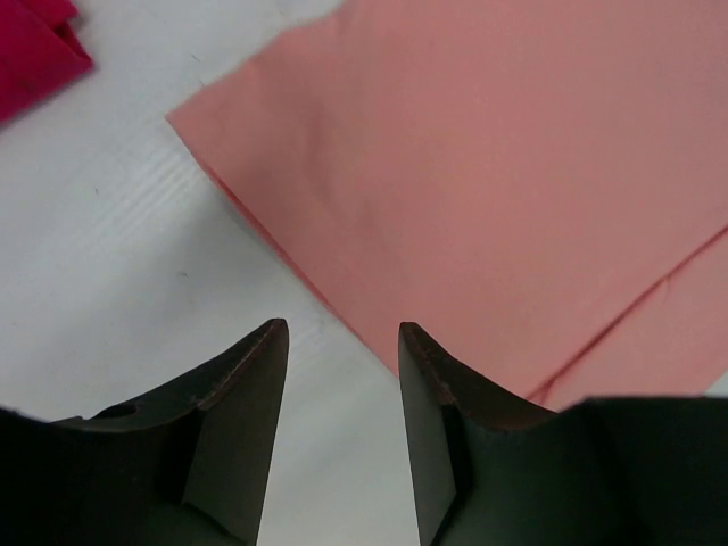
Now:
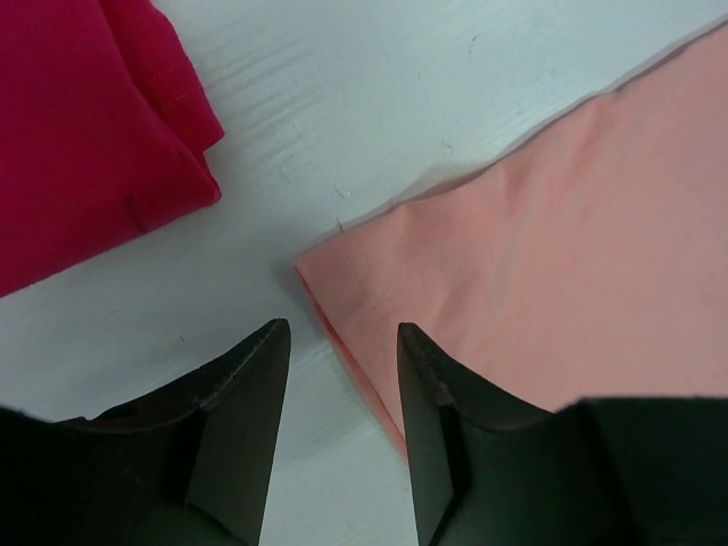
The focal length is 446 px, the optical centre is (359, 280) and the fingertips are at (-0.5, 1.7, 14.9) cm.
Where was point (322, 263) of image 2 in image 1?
[196, 120]
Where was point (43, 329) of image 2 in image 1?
out of view
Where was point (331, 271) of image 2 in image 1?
[204, 126]
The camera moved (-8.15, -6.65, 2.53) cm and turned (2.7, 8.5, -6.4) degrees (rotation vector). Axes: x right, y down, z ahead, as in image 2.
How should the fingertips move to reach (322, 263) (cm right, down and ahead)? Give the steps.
In image 1: (196, 120)
Lens distortion: small
With the camera's turn undone = (196, 120) rotated by (-2.7, -8.5, 6.4) degrees = (139, 112)
Shift in x = 139 − 322 = -183 px
Pixels from centre = 139 − 359 = -220 px
Depth = (focal length × move right − pixels from centre × move ahead) ÷ shift = (446 × (-8.15) − (-220) × 2.53) ÷ (-183) = (-3634.9 − (-556.6)) ÷ (-183) = -3078.3 ÷ (-183) = 16.8 cm
Right of the camera = (x − centre x) × depth ÷ focal length = (322 − 359) × 16.8 ÷ 446 = -1.4 cm
Down from the camera = (y − centre y) × depth ÷ focal length = (263 − 280) × 16.8 ÷ 446 = -0.6 cm
From the fingertips = (right, down, depth) − fingertips = (-1.4, -0.6, 16.8) − (-0.5, 1.7, 14.9) = (-0.9, -2.3, 1.9) cm
Between the fingers? no
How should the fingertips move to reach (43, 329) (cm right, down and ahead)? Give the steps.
In image 1: out of view, so can't triangulate
Depth by eye ≈ 14.1 cm
Right of the camera = (x − centre x) × depth ÷ focal length = (43 − 359) × 14.1 ÷ 446 = -10.0 cm
Down from the camera = (y − centre y) × depth ÷ focal length = (329 − 280) × 14.1 ÷ 446 = 1.5 cm
From the fingertips = (right, down, depth) − fingertips = (-10.0, 1.5, 14.1) − (-0.5, 1.7, 14.9) = (-9.5, -0.2, -0.8) cm
Between the fingers? no
